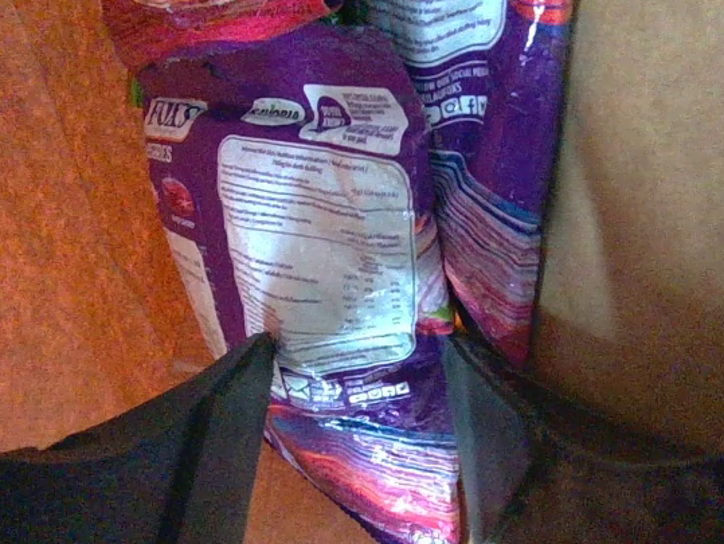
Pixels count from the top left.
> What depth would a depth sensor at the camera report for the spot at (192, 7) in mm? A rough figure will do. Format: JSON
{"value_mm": 108}
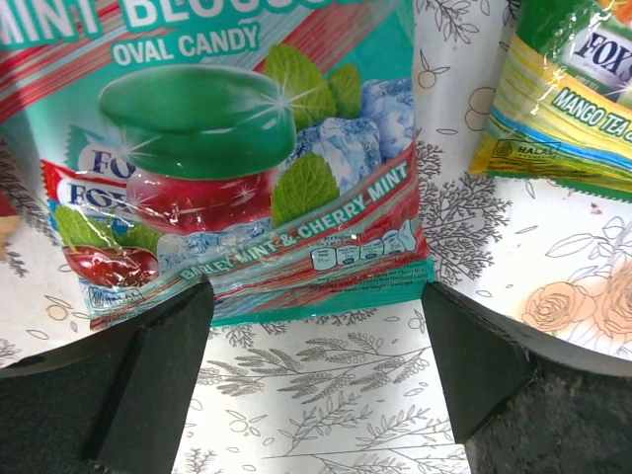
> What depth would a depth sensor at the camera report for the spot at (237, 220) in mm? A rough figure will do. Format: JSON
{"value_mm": 134}
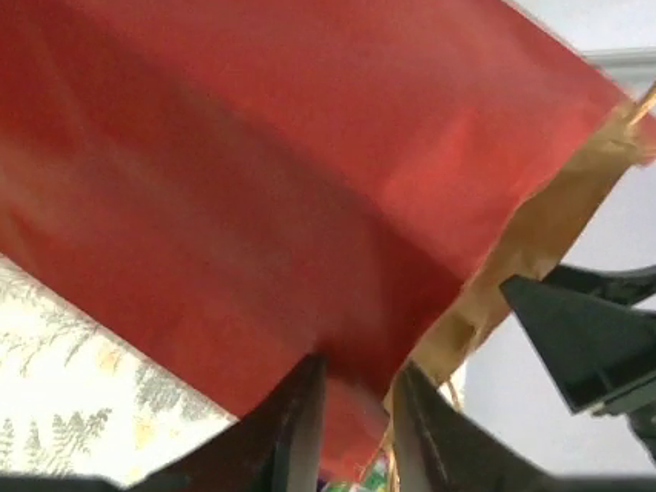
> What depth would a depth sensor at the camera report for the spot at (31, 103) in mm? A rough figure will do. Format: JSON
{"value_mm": 137}
